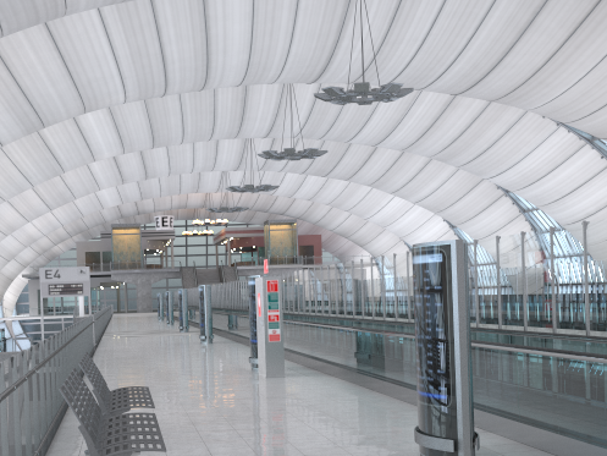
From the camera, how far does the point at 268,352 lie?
762 inches

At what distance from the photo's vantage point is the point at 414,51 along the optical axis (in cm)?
4996

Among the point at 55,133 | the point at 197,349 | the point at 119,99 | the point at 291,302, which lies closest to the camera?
the point at 197,349

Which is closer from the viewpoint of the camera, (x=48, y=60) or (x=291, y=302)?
(x=291, y=302)

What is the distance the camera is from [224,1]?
45036mm

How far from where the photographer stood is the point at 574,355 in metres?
9.18

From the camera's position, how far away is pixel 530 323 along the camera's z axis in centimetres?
1429

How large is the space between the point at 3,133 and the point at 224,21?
11.5 metres

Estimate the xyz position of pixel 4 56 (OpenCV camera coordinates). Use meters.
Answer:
(-12.17, -6.93, 44.14)

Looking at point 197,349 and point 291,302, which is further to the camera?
point 291,302

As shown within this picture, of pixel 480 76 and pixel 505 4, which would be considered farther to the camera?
pixel 480 76

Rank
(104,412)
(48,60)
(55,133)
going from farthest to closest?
(55,133)
(48,60)
(104,412)

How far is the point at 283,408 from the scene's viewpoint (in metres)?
14.0

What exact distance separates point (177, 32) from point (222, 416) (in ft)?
114

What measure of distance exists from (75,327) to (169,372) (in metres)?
2.11

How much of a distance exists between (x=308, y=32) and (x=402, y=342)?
3448 centimetres

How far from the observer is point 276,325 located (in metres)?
19.4

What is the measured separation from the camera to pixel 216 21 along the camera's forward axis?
46.0 meters

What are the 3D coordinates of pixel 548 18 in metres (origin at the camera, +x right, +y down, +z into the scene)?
(10.59, -8.99, 47.74)

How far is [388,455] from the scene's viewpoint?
972 centimetres

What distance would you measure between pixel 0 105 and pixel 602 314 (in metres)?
38.5

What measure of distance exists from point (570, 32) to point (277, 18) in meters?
12.9

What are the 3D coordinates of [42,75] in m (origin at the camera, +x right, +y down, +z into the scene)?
(-11.06, -6.44, 45.94)
